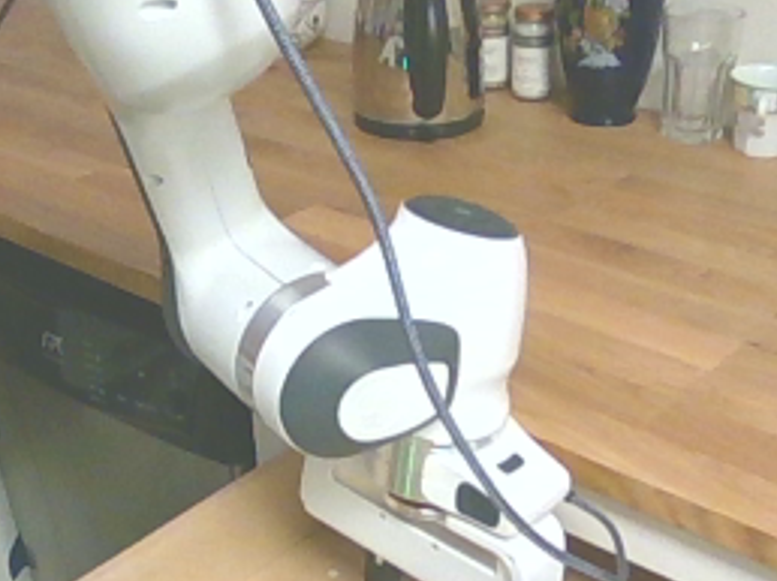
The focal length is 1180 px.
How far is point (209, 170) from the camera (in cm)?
63.7
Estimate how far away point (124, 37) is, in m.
0.475
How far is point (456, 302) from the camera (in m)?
0.648
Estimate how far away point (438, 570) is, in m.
0.760
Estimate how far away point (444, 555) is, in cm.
75.2
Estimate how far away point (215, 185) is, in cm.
64.6
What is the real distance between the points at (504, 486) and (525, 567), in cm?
5.1
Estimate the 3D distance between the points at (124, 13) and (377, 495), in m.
0.391
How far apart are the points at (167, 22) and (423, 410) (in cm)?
25.7
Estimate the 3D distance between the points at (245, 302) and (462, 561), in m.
0.221
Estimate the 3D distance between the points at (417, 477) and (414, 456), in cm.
1.4
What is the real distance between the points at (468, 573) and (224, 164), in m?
0.293
